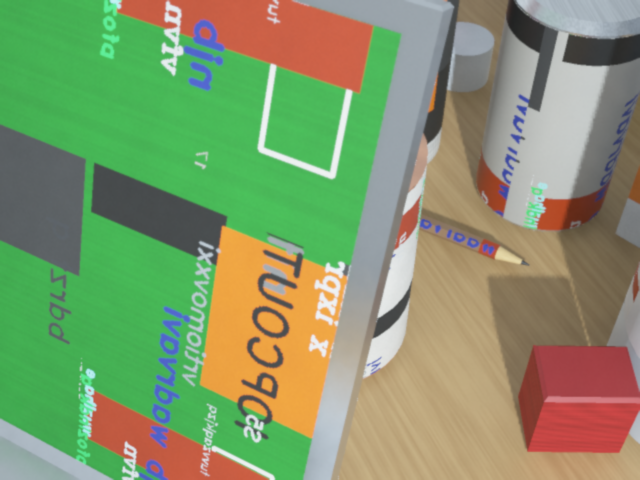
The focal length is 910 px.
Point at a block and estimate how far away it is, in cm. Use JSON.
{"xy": [578, 399], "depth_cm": 34.4}
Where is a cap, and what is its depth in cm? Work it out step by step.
Pixel: (470, 57)
Opposite edges: (467, 91), (476, 25)
Apparent size = √((476 - 467)² + (91 - 25)²) = 67 px
Real size ≈ 3.9 cm
Distance = focal length × real size / apparent size = 910 × 3.9 / 67 = 53.0 cm
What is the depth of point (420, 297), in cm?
42.8
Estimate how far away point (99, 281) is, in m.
0.303
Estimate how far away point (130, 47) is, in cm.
26.3
